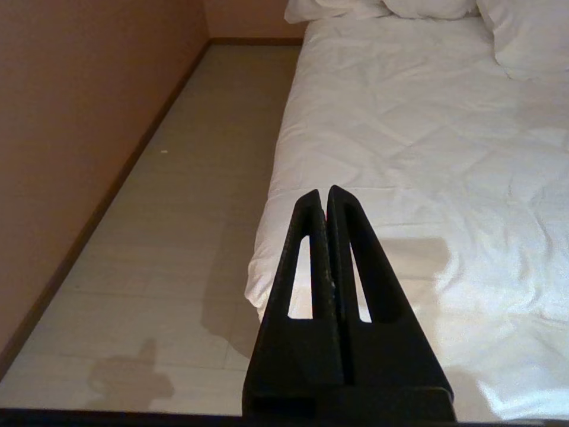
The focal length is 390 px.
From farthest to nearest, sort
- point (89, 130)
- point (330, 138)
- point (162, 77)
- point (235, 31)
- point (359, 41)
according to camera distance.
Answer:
point (235, 31) > point (162, 77) > point (89, 130) > point (359, 41) > point (330, 138)

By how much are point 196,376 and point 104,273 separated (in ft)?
1.542

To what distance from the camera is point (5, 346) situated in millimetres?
994

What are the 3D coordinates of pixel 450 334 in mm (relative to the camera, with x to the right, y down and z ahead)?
(211, 153, 482)

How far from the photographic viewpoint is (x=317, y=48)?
3.286 feet

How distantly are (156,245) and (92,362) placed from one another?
0.398m

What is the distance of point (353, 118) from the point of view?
723 mm

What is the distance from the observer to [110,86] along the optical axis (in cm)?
138.6

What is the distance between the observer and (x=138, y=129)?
160.3 centimetres

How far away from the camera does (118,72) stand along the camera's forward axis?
1423 mm

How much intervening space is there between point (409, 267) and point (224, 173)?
1.105 meters

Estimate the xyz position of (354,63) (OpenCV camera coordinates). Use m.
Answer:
(0.166, -0.353, 0.908)

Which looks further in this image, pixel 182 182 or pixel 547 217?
pixel 182 182

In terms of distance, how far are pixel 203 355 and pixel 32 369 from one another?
1.476 ft

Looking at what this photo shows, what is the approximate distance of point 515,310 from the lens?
47.7 centimetres

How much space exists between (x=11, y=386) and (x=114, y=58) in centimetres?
108.9

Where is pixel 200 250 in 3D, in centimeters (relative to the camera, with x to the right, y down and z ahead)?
(-27.2, 12.0, 125.3)

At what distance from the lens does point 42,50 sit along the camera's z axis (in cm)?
105.5

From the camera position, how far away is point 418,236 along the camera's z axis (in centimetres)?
52.2

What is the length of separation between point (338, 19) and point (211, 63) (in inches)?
46.82

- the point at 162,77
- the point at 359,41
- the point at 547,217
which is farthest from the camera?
the point at 162,77

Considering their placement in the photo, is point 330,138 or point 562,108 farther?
point 562,108

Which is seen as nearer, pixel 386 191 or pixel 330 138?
pixel 386 191
